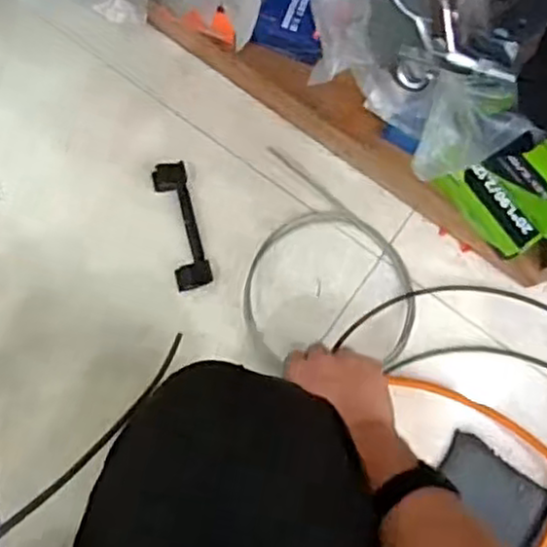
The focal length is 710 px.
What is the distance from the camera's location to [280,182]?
2.413 feet

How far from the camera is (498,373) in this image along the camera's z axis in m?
0.71

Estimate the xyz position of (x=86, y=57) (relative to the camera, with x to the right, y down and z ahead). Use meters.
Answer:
(-0.201, -0.232, 0.745)

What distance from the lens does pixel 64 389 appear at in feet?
2.33

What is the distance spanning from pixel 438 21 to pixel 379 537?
0.32 m

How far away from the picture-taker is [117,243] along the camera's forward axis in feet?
2.38

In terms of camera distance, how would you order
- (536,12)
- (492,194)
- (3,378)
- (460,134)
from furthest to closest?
1. (3,378)
2. (492,194)
3. (460,134)
4. (536,12)

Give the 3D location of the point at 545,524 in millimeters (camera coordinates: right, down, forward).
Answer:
(255, 234, 678)

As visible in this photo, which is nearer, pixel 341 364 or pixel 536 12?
pixel 536 12

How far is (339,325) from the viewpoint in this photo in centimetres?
71.3

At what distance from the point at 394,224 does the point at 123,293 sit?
0.29 metres

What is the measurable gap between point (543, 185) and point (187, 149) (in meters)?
0.36

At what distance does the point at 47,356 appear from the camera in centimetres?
71.4

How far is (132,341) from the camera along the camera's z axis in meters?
0.72

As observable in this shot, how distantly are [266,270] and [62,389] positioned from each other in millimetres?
233

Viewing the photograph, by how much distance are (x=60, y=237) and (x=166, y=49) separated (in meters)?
0.23

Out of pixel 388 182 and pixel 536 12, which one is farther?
pixel 388 182

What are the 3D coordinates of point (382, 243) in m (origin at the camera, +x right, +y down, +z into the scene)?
(0.111, -0.031, 0.717)

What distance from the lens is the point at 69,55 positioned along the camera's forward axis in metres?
0.75

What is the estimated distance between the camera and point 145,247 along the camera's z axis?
28.55 inches

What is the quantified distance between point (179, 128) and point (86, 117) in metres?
0.10

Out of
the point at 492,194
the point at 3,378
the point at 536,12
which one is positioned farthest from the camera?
the point at 3,378

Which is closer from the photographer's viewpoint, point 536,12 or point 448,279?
point 536,12
